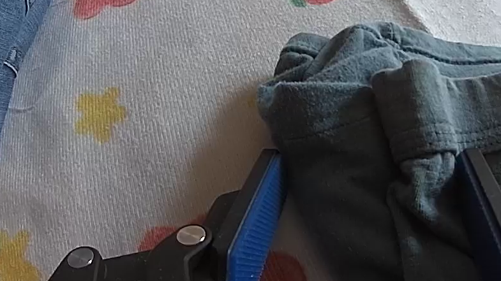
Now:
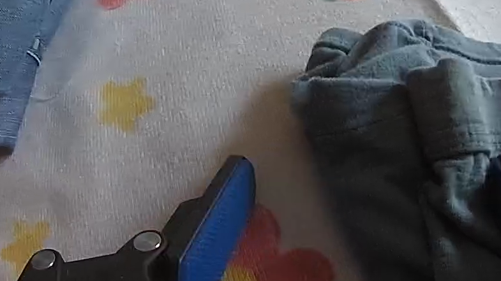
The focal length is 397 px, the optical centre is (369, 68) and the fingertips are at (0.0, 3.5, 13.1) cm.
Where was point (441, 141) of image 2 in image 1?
[407, 142]
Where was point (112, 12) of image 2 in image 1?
[86, 22]
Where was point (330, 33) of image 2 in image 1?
[297, 38]
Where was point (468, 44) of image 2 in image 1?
[437, 45]
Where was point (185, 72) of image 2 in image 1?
[157, 80]
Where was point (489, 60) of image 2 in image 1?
[458, 60]
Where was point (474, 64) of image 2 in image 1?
[441, 64]
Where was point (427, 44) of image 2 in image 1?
[394, 47]
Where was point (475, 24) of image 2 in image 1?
[445, 25]
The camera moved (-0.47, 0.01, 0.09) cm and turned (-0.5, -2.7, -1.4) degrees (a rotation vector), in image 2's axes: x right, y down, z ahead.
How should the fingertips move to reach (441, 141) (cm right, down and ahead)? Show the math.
Same point in image 1: (407, 142)
Lens distortion: small
With the camera's turn undone = (407, 142) rotated by (0.5, 2.7, 1.4) degrees = (424, 140)
Shift in x = 424 − 441 = -17 px
Pixels from centre = 424 − 369 = 55 px
Depth = (focal length × move right − pixels from centre × move ahead) ÷ shift = (397 × (-0.47) − 55 × 0.09) ÷ (-17) = (-186.59 − 4.95) ÷ (-17) = -191.54 ÷ (-17) = 11.3 cm
Right of the camera = (x − centre x) × depth ÷ focal length = (441 − 369) × 11.3 ÷ 397 = 2.0 cm
Down from the camera = (y − centre y) × depth ÷ focal length = (141 − 68) × 11.3 ÷ 397 = 2.1 cm
Offset = (right, down, depth) − fingertips = (2.0, 2.1, 11.3) − (0.0, 3.5, 13.1) = (2.0, -1.4, -1.8) cm
Between the fingers? maybe
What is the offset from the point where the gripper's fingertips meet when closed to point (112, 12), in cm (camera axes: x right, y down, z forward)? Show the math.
Same point in image 1: (86, 22)
Lens distortion: too large to triangulate
Depth by eye ≈ 15.4 cm
Right of the camera ≈ -11.9 cm
Down from the camera ≈ -2.6 cm
Offset = (right, down, depth) − fingertips = (-11.9, -2.6, 15.4) − (0.0, 3.5, 13.1) = (-11.9, -6.1, 2.3) cm
Between the fingers? no
